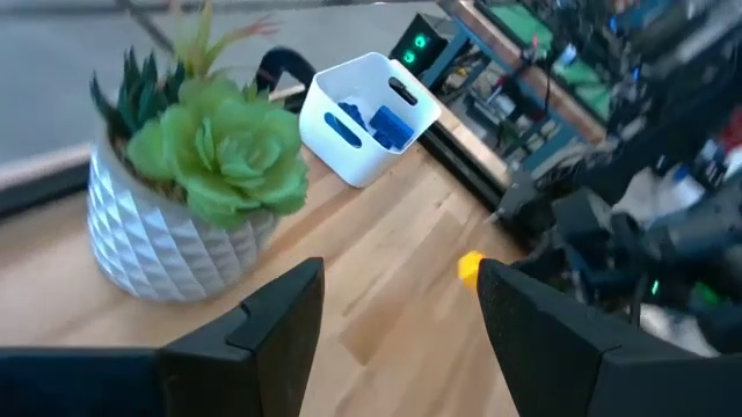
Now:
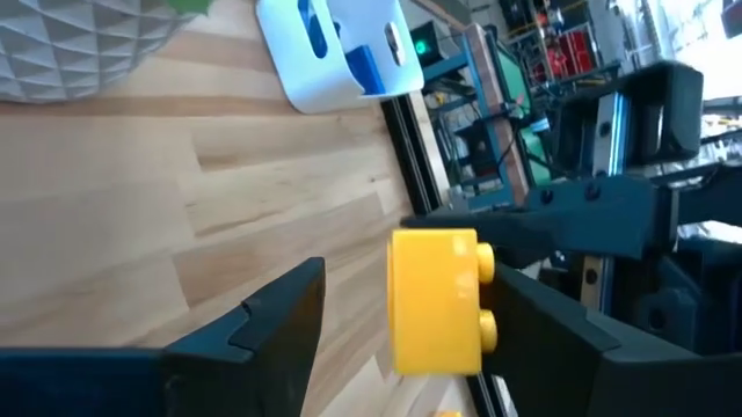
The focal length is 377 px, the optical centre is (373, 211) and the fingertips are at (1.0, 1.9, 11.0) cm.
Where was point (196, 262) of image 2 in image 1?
[353, 335]
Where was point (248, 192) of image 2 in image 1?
[359, 268]
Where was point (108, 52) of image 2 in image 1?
[239, 247]
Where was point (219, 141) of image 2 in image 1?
[325, 244]
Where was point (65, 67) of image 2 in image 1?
[219, 264]
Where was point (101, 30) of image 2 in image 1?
[231, 236]
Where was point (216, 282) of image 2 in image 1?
[371, 342]
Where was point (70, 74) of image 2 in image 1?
[225, 269]
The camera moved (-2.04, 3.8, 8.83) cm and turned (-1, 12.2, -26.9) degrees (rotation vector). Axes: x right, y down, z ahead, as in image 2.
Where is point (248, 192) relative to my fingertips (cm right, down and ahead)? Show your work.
Match in image 1: (359, 268)
Lens distortion: small
Without the rotation = (359, 268) rotated by (1, -12.2, 26.9) degrees = (256, 232)
Shift in y = 232 - 192 = 40 px
Pixels from centre = 232 - 211 = 21 px
Depth = (focal length * move down - pixels from centre * move ahead) / shift = (377 * 3.8 - 21 * 8.83) / 40 = (1432.6 - 185.43) / 40 = 1247.17 / 40 = 31.2 cm
Right of the camera = (x - centre x) * depth / focal length = (248 - 373) * 31.2 / 377 = -10.3 cm
Down from the camera = (y - centre y) * depth / focal length = (192 - 211) * 31.2 / 377 = -1.6 cm
Offset = (right, down, depth) - fingertips = (-10.3, -1.6, 31.2) - (1.0, 1.9, 11.0) = (-11.3, -3.5, 20.2) cm
If I closed now, would that point be between the fingertips? no
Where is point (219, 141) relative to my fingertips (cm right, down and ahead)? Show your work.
Match in image 1: (325, 244)
Lens distortion: small
Without the rotation = (325, 244) rotated by (1, -12.2, 26.9) degrees = (234, 193)
Shift in y = 193 - 141 = 52 px
Pixels from centre = 193 - 211 = -18 px
Depth = (focal length * move down - pixels from centre * move ahead) / shift = (377 * 3.8 - (-18) * 8.83) / 52 = (1432.6 - (-158.94)) / 52 = 1591.54 / 52 = 30.6 cm
Right of the camera = (x - centre x) * depth / focal length = (219 - 373) * 30.6 / 377 = -12.5 cm
Down from the camera = (y - centre y) * depth / focal length = (141 - 211) * 30.6 / 377 = -5.7 cm
Offset = (right, down, depth) - fingertips = (-12.5, -5.7, 30.6) - (1.0, 1.9, 11.0) = (-13.5, -7.6, 19.6) cm
If I closed now, would that point be between the fingertips? no
